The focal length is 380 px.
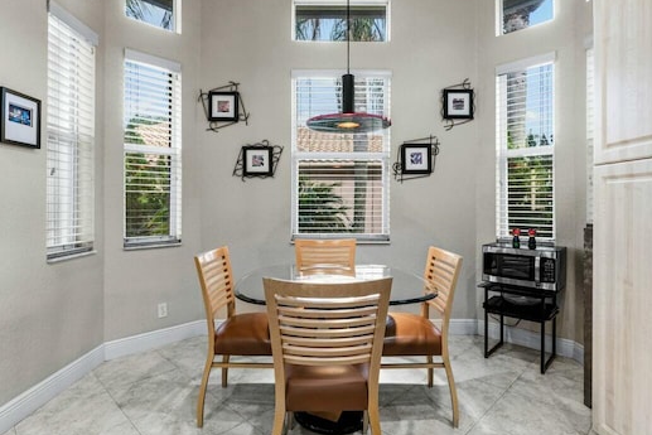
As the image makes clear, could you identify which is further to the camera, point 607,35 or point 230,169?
point 230,169

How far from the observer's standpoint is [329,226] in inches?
151

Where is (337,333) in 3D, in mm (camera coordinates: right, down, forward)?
(48, 479, 1592)

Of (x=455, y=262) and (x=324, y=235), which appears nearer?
(x=455, y=262)

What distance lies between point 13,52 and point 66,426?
2198mm

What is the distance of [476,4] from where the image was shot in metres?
3.68

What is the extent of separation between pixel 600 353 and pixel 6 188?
10.9 feet

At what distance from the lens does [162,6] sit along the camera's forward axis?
11.7 ft

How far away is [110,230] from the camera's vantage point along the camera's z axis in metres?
3.21

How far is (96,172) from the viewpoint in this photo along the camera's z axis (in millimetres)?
3093

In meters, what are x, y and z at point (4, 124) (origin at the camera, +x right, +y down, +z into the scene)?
(-1.78, -0.52, 2.16)

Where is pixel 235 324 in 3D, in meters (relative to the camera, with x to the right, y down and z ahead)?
(-0.56, 0.66, 2.40)

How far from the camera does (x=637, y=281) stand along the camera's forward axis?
5.51ft

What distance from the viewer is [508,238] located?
11.8 ft

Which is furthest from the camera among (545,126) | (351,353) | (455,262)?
(545,126)

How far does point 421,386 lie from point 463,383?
31 centimetres

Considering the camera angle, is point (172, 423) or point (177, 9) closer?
point (172, 423)

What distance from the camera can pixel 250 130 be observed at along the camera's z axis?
3.74 m

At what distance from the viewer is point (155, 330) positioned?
3.48 meters

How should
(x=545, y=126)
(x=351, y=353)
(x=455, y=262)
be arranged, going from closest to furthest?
(x=351, y=353)
(x=455, y=262)
(x=545, y=126)

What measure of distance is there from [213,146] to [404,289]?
2416 millimetres

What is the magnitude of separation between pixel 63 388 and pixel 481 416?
2.78 meters

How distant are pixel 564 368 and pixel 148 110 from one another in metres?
4.08
